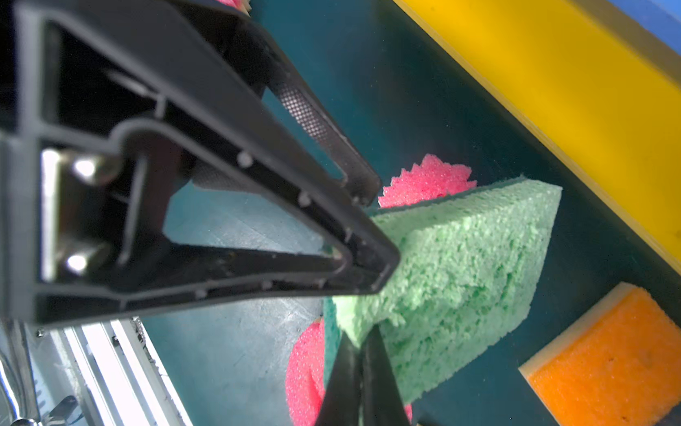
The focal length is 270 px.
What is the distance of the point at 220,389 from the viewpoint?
29.3cm

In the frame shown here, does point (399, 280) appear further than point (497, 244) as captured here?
No

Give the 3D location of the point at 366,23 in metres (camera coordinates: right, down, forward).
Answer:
(0.030, -0.203, 0.293)

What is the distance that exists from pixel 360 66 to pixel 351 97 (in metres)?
0.035

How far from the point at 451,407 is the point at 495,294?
0.591ft

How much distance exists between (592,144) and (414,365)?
26.4 cm

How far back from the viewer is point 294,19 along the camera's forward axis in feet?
1.014

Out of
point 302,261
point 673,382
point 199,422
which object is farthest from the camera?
point 199,422

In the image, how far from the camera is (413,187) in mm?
234

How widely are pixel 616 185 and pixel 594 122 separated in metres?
0.056

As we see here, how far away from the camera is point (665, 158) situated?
22.2 centimetres

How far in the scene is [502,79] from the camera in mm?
252

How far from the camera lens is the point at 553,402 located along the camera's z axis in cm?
22.3

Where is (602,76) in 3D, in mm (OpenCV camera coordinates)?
(248, -120, 234)

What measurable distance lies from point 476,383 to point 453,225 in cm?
21.9

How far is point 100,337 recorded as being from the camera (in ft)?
1.048

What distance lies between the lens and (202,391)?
0.296 metres

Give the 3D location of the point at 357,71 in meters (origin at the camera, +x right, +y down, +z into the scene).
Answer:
(0.020, -0.148, 0.290)

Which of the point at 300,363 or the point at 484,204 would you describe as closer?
the point at 484,204

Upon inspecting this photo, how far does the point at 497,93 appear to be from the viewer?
256 mm

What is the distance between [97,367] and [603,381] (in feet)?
1.525

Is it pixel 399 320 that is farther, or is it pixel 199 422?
pixel 199 422

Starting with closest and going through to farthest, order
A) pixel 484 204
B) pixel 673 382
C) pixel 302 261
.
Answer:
pixel 302 261 < pixel 484 204 < pixel 673 382
